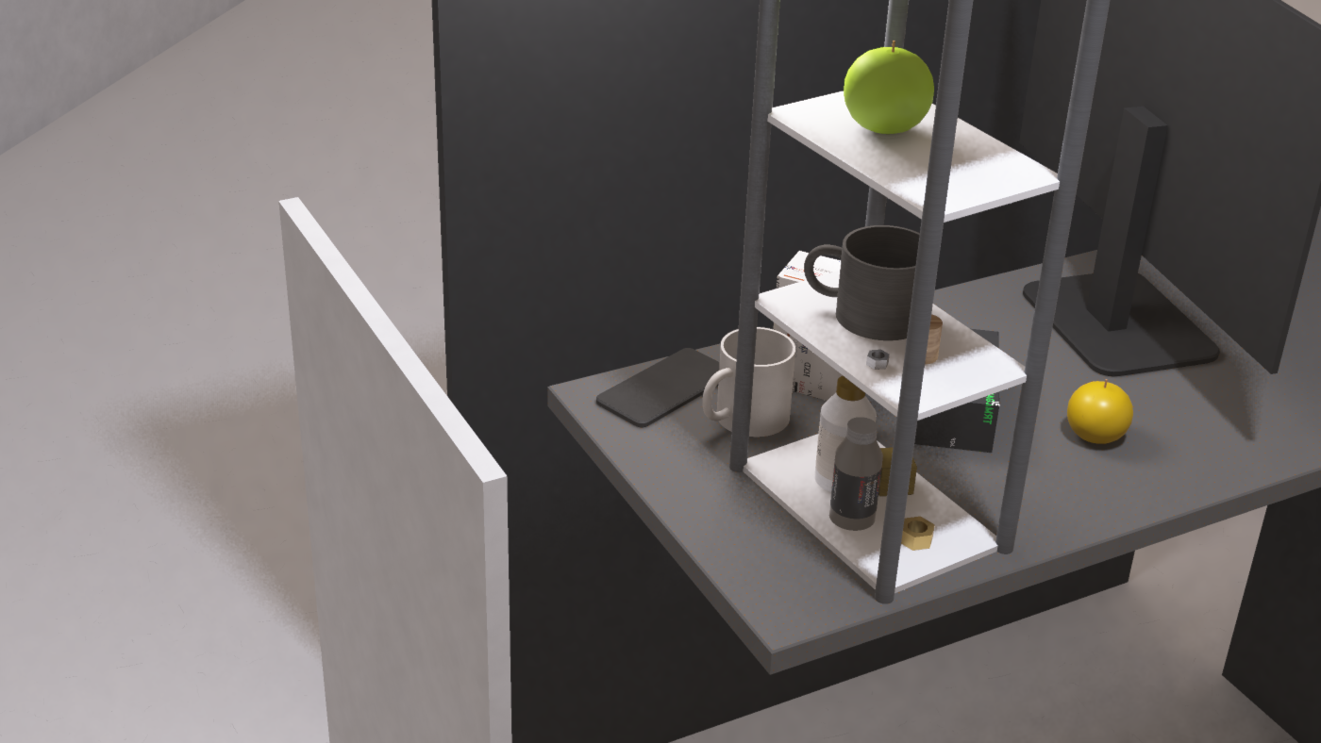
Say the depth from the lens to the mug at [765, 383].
About 1.90 m

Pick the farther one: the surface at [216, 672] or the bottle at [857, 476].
The surface at [216, 672]

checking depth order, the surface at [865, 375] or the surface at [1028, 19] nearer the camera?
The surface at [865, 375]

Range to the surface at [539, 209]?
About 2.23 m

